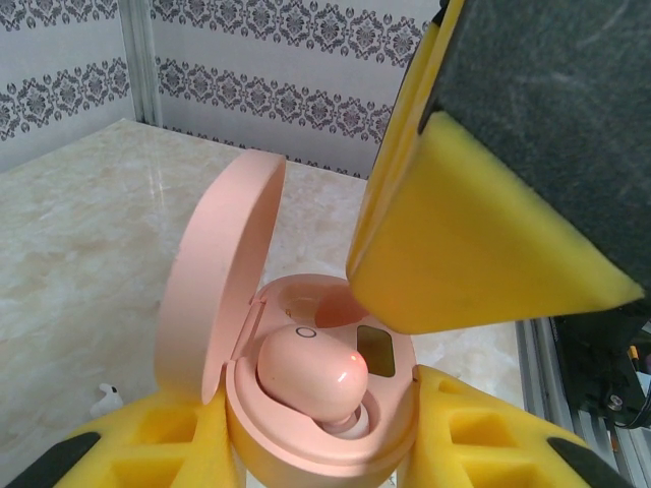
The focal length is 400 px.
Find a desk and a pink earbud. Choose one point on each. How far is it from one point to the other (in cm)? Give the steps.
Desk: at (81, 225), depth ≈ 48.8 cm
Pink earbud: at (305, 371), depth ≈ 7.0 cm
Difference across the image ≈ 29.3 cm
Depth difference = 48.8 - 7.0 = 41.8 cm
Straight-line distance = sqrt(difference across the image^2 + depth difference^2) = sqrt(29.3^2 + 41.8^2) = 51.0 cm
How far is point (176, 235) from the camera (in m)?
0.497
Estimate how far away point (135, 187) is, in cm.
57.3
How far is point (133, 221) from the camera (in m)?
0.507
